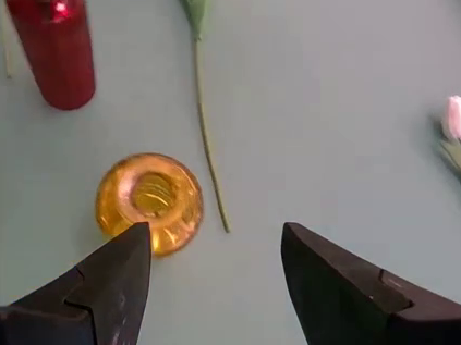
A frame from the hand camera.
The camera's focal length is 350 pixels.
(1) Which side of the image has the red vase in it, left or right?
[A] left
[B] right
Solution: [A] left
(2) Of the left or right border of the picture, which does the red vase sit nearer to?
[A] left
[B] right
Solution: [A] left
